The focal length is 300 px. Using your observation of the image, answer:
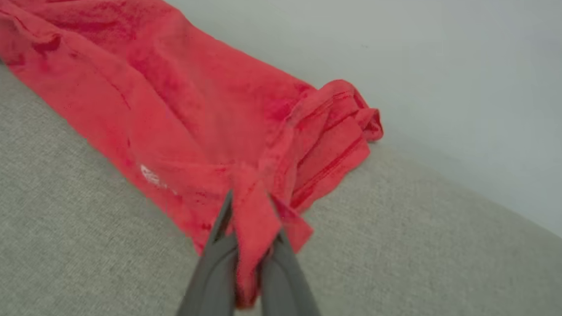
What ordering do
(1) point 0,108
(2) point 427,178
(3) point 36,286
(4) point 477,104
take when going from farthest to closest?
(4) point 477,104, (2) point 427,178, (1) point 0,108, (3) point 36,286

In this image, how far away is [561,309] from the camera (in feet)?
0.769

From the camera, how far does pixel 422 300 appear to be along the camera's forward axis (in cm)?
19.4

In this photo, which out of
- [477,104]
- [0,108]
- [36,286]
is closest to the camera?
[36,286]

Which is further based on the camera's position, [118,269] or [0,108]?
[0,108]

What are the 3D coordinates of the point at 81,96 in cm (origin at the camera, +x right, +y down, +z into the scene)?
(-13.4, -4.2, 18.9)

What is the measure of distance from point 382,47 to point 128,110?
1.024 ft

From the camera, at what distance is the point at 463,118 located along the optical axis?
40.8cm

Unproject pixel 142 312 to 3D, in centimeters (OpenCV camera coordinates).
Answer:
(-6.8, 7.7, 13.6)

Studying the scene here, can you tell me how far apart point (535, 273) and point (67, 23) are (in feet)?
1.352

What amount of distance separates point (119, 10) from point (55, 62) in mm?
63

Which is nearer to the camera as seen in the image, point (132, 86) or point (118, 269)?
point (118, 269)

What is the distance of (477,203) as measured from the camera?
281 mm

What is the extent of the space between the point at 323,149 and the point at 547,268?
212 millimetres

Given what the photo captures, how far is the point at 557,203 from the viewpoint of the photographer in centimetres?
43.7

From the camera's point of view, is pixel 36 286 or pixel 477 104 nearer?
pixel 36 286

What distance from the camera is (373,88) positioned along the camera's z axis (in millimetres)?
421

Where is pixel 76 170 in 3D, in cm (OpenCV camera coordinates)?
(-12.4, 0.7, 16.8)

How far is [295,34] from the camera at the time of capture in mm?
409

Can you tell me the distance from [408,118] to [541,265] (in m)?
0.229

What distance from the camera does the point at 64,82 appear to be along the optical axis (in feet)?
0.632

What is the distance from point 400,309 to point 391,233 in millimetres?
52

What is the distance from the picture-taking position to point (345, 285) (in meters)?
0.182
